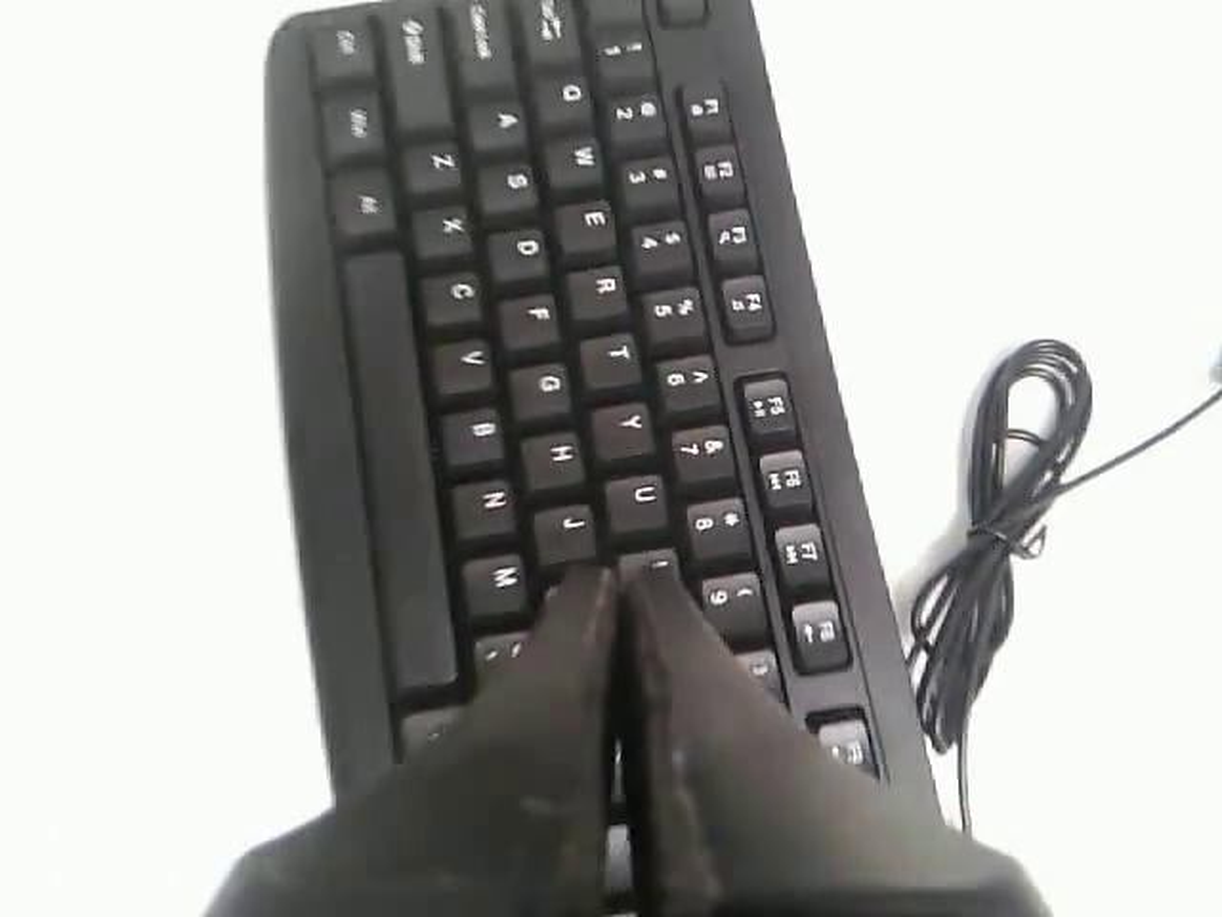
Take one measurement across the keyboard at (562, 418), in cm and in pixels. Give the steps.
True size ≈ 14.4 cm
Opposite edges: (288, 453), (834, 385)
Size in the image = √((834 − 288)² + (453 − 385)²) = 550 px
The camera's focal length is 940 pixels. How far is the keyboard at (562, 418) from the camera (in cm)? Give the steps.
Distance = focal length × true size / size in the image = 940 × 14.4 / 550 = 24.6 cm
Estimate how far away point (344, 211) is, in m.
0.257
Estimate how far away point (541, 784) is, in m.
0.067
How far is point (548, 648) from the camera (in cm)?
9.2
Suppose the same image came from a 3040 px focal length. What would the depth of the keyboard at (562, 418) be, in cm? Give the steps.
Distance = focal length × true size / size in the image = 3040 × 14.4 / 550 = 79.6 cm
